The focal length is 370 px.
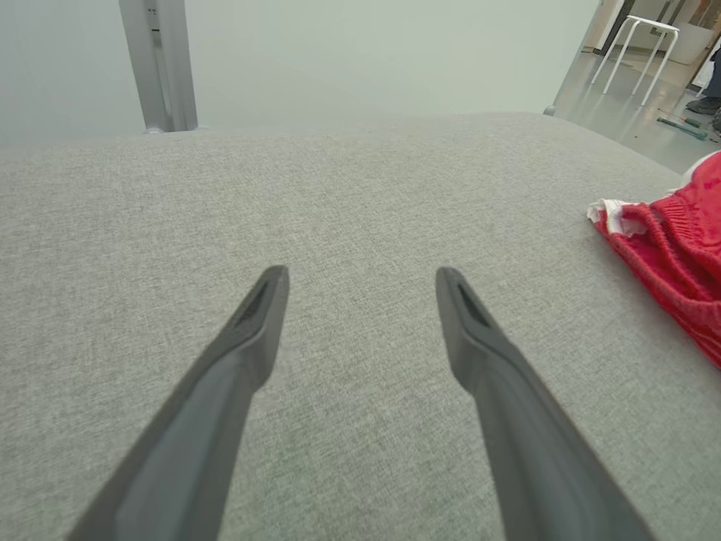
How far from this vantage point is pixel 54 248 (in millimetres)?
177

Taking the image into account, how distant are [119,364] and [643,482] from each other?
0.215m

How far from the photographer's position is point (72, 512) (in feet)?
0.347

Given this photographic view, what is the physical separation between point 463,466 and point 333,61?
2.183ft

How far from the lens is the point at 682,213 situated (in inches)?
9.31

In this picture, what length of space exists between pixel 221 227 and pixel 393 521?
16.4cm

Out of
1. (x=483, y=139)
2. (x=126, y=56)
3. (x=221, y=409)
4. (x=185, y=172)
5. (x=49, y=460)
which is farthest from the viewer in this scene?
(x=126, y=56)

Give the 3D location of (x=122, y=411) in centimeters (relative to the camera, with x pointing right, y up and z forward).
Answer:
(-8.5, -5.0, 12.8)

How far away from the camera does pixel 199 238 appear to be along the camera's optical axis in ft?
0.648

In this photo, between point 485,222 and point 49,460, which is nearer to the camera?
point 49,460

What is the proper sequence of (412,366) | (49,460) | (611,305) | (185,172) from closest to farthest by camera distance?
(49,460) < (412,366) < (611,305) < (185,172)

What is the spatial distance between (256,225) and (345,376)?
0.107 metres

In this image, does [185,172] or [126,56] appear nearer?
[185,172]

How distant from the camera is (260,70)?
22.82 inches

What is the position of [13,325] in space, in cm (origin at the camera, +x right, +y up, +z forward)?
(-14.2, -2.3, 14.3)

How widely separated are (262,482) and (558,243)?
0.234 meters

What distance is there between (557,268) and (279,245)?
0.569ft

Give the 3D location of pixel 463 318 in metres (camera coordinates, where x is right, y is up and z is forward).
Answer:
(0.023, -0.011, 0.084)

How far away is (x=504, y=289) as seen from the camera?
21.0 centimetres

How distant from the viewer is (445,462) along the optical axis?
5.45 inches

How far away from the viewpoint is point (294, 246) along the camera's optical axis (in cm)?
20.5

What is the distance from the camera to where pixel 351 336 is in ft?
0.551

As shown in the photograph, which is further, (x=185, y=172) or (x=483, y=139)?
(x=483, y=139)
